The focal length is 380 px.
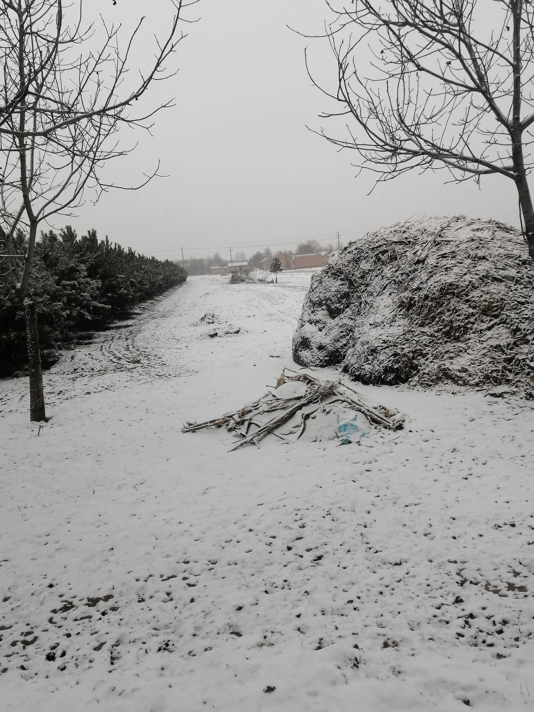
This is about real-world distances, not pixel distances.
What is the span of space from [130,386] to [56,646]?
19.5 feet

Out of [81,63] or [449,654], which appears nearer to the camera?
[449,654]

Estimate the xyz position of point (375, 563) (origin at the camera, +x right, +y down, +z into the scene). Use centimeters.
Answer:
(81, 155, 282)

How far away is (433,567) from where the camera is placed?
2.71 metres

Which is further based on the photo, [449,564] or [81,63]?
[81,63]

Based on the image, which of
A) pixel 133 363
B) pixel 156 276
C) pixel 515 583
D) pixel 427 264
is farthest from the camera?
pixel 156 276

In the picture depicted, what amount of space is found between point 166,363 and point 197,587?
24.8ft

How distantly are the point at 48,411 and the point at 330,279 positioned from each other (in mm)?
5946

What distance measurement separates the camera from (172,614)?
2568 mm

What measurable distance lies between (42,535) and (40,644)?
1.25 m

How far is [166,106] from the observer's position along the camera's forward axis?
3581mm

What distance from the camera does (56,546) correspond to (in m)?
3.34

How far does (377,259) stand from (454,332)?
229 centimetres

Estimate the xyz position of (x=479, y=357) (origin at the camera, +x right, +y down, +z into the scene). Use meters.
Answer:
(2.96, 0.03, 5.30)

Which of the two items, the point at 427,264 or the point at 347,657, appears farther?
the point at 427,264

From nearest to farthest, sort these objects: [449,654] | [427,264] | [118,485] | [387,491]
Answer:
[449,654]
[387,491]
[118,485]
[427,264]

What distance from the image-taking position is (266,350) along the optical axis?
34.1ft

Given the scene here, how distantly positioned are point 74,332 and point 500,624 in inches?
608

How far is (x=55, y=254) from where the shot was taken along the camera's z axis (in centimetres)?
1110

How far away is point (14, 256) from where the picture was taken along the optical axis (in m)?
5.70

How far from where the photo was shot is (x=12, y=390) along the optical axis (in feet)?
26.8

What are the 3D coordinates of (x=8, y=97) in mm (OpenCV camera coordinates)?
(-2542, -2532, 3856)

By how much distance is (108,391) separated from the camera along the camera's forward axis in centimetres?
775
